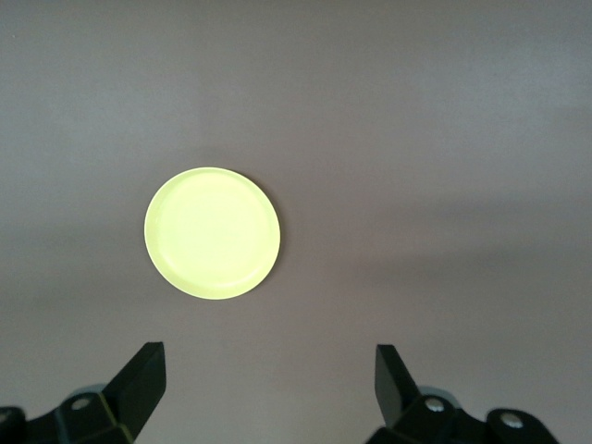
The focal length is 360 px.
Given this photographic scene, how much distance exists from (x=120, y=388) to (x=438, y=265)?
0.471 metres

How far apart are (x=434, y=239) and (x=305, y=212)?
18.4cm

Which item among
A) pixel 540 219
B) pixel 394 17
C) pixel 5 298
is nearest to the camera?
pixel 394 17

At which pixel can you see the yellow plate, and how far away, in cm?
[213,234], 50.3 cm

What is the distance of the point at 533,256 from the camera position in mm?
504

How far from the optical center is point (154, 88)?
46.9 centimetres

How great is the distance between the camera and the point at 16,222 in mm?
508

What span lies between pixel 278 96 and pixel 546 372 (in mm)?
565

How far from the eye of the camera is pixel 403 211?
19.47 inches

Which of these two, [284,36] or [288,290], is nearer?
[284,36]

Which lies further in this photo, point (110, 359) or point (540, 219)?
point (110, 359)

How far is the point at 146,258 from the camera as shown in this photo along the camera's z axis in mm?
516

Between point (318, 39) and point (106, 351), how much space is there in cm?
54.5

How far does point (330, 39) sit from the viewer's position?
1.487 feet

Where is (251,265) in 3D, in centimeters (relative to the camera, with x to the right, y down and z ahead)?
(-6.7, 5.9, 50.7)

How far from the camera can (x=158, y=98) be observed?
0.471m

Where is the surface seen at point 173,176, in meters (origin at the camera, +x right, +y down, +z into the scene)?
(-0.172, -0.065, 0.492)

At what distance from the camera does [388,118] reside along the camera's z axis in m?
0.471
